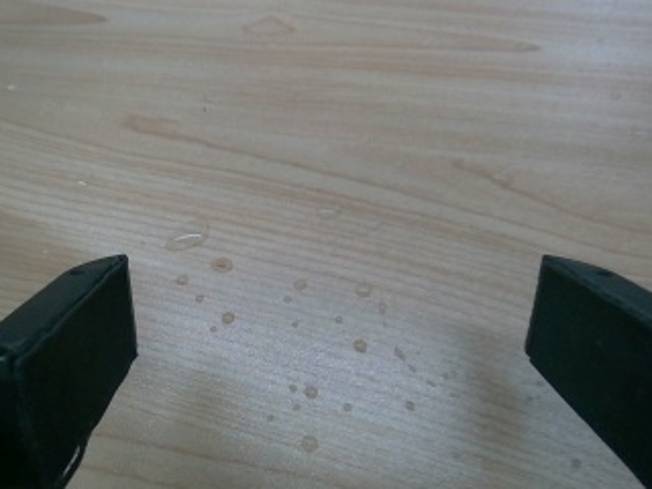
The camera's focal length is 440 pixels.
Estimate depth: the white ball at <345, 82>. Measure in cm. no white ball visible
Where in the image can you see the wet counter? <351, 184>
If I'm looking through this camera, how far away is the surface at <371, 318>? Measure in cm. 12.3
